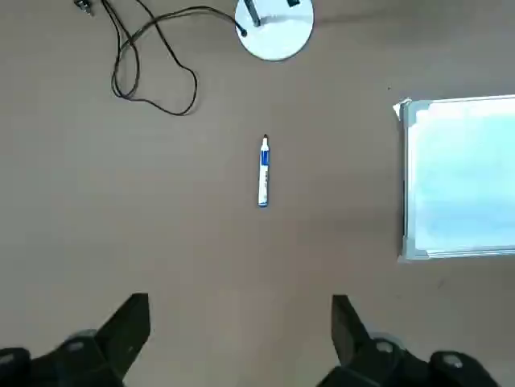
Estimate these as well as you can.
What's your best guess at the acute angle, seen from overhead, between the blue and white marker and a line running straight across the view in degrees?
88
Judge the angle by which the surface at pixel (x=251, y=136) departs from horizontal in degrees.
0
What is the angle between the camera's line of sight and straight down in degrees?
8
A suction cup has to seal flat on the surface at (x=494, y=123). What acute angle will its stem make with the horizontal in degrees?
89
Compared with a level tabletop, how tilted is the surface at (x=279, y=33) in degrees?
6
